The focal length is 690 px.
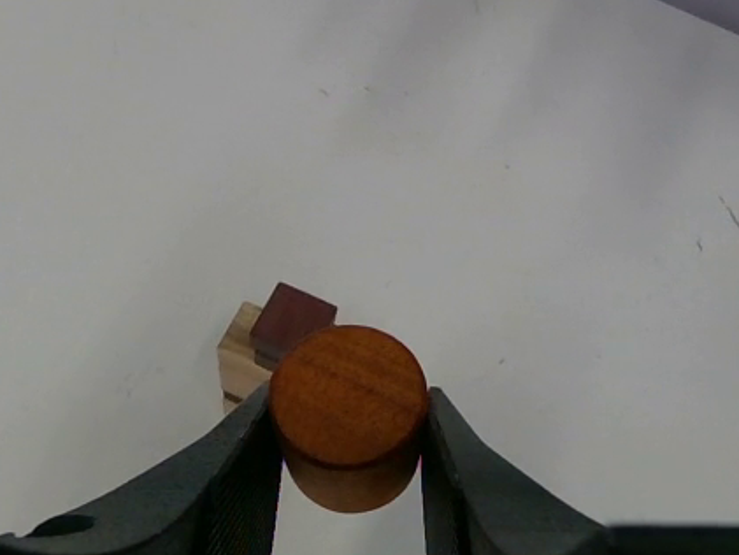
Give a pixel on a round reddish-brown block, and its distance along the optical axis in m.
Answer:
(348, 403), 0.126 m

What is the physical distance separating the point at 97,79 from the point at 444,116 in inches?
10.29

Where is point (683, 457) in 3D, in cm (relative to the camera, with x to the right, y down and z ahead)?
(19.8, 11.3, 42.3)

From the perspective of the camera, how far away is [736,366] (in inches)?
18.25

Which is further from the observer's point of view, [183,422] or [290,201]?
[290,201]

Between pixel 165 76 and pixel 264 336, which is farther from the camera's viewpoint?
pixel 165 76

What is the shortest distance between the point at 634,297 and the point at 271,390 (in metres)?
0.409

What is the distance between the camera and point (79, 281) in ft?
1.400

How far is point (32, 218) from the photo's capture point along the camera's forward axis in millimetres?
445

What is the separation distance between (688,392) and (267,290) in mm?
285

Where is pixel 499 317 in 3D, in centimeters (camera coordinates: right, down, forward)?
(8.7, 2.7, 45.7)

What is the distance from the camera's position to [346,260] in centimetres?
46.3

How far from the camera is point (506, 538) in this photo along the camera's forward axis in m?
0.069

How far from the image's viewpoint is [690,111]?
23.24 inches

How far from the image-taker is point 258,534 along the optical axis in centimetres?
11.8

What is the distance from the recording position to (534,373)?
0.439 meters

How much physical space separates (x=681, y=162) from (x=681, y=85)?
0.092 metres

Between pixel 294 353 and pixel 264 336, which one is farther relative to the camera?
pixel 264 336
